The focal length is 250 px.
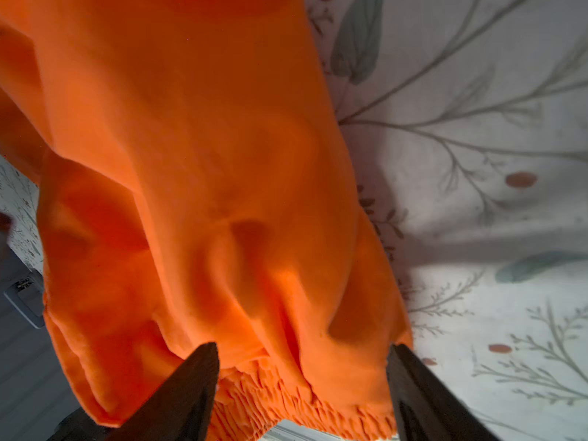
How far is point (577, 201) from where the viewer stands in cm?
7.7

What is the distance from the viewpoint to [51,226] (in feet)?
0.507

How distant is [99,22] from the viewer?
0.076m

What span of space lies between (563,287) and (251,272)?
4.88 inches

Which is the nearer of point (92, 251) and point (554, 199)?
point (554, 199)

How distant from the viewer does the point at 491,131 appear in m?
0.079

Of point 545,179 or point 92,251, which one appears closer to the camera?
point 545,179

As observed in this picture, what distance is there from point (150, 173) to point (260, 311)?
6.8 centimetres

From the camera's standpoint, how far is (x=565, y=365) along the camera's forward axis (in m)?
0.106

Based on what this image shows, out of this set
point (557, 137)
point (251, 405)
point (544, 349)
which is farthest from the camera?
point (251, 405)

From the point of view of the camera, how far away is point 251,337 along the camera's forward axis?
0.441 ft

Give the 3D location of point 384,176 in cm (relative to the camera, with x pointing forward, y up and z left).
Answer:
(10.2, 1.8, -3.8)

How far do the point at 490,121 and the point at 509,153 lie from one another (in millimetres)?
12

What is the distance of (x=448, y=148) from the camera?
0.087 meters

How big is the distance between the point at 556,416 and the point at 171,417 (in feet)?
0.589

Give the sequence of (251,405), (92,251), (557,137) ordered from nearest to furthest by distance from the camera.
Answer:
1. (557,137)
2. (92,251)
3. (251,405)

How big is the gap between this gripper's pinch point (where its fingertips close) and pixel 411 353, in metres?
0.038

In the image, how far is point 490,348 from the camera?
0.120 metres

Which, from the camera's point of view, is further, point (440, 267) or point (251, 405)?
point (251, 405)

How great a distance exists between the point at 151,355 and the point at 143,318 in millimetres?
26

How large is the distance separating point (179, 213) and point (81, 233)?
0.104 m

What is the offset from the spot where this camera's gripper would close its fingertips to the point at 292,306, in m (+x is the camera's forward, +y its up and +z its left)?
(0.013, 0.014, 0.006)

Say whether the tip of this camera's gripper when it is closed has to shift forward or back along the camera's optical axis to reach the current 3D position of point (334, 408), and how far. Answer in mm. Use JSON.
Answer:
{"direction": "forward", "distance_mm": 43}

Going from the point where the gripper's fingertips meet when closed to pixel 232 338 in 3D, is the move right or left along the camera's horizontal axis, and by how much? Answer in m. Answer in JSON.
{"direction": "left", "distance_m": 0.037}

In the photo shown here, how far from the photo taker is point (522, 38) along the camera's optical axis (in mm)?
67

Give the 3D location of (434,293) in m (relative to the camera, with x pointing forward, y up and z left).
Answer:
(0.122, -0.034, -0.071)

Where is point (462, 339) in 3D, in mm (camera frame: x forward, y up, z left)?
(126, -58, -89)
